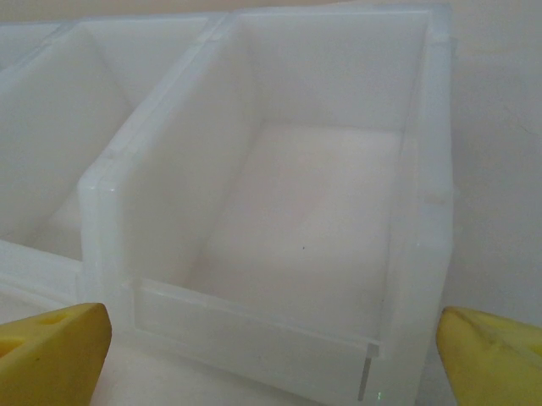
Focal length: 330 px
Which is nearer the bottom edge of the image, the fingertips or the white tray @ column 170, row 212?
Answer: the fingertips
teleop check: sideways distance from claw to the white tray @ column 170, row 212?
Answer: left by 1.9 inches
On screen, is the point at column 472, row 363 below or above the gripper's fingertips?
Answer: below
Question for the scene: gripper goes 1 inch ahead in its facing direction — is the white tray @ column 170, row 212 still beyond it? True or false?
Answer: true
